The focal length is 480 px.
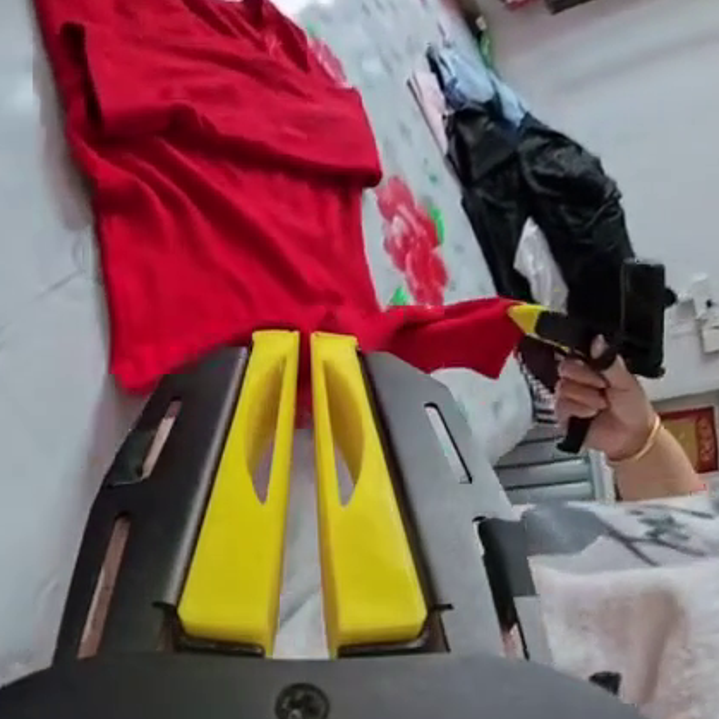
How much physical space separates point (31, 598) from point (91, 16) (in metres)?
0.379

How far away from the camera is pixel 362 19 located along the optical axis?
0.774 m

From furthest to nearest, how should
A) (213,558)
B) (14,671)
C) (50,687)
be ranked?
(14,671) > (213,558) > (50,687)

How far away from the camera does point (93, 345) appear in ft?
0.824

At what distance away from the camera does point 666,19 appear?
168.5 centimetres

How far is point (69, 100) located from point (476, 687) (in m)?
0.341

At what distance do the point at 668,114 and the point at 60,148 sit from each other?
2.481 meters

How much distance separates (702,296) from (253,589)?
96.64 inches

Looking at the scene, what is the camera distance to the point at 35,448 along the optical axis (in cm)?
20.9

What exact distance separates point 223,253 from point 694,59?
250.6cm

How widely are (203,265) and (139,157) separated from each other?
0.090 m

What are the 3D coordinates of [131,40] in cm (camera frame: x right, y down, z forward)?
(-16.8, -24.1, 28.8)

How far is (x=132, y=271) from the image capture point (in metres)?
0.277

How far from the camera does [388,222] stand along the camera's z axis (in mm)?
635

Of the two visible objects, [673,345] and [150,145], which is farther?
[673,345]

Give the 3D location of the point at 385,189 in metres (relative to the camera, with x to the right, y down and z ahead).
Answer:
(0.039, -0.236, 0.648)

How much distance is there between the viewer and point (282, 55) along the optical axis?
18.85 inches

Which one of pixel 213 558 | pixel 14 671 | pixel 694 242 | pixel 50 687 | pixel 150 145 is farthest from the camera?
pixel 694 242

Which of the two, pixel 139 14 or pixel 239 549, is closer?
pixel 239 549

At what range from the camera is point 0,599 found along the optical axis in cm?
17.1

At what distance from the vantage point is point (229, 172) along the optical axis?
37.0 centimetres

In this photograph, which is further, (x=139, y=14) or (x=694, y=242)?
(x=694, y=242)

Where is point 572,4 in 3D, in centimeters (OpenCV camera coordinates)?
(104.6, -163.3, 177.9)
